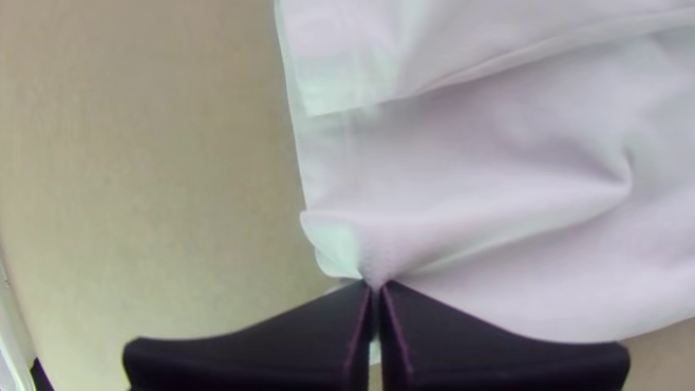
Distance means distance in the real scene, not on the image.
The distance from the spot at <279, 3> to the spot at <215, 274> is 13.3 cm.
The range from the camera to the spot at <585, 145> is 14.9 cm.
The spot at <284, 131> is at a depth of 15.9 cm.
